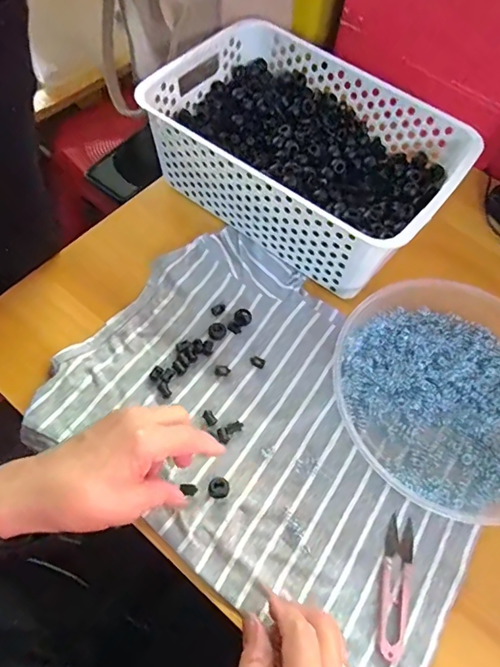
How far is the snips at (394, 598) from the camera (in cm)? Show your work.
Opposite edges: (395, 516), (386, 659)
Real size: about 11.5 cm
Size in the image = sqrt((395 - 386)^2 + (659 - 516)^2) = 143 px
Focal length: about 460 px
Depth = focal length * real size / size in the image = 460 * 11.5 / 143 = 37.0 cm
